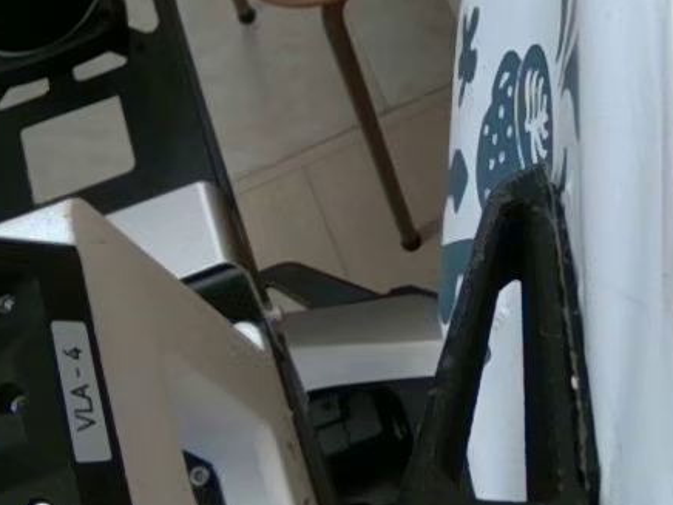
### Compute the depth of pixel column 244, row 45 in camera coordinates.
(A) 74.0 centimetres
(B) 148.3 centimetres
(B) 148.3 centimetres

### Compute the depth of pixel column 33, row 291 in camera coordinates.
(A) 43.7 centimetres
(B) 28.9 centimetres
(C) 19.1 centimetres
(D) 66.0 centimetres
(B) 28.9 centimetres

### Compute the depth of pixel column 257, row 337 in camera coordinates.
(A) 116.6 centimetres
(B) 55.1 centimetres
(B) 55.1 centimetres

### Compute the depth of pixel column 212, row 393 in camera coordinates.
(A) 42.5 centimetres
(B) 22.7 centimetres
(A) 42.5 centimetres

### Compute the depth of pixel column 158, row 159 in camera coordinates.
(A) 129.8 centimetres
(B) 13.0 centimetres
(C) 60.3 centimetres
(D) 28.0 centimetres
(C) 60.3 centimetres

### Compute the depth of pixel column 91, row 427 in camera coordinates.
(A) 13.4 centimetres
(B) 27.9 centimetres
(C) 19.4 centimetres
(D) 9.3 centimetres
(B) 27.9 centimetres

